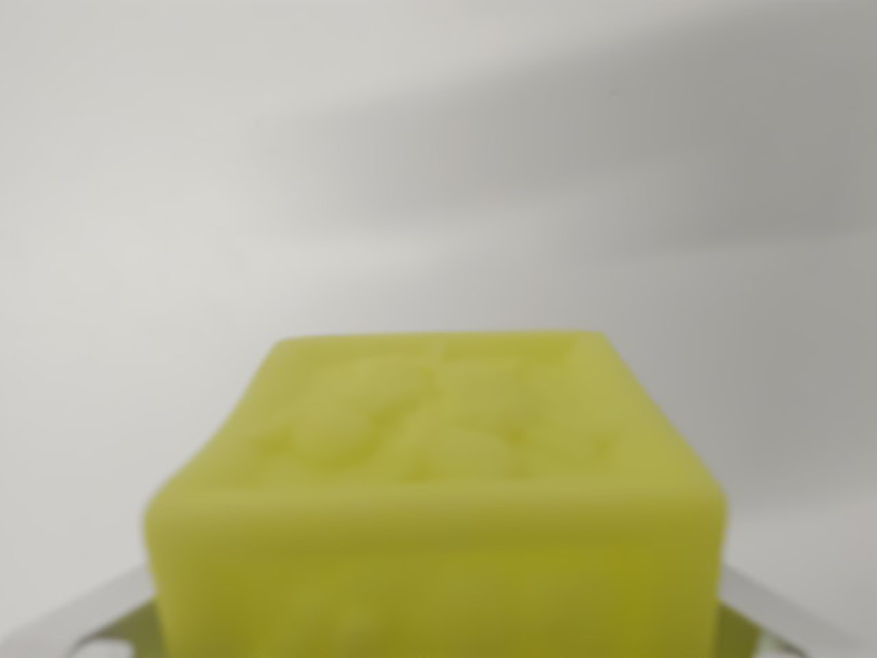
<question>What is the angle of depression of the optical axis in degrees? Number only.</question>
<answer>73</answer>
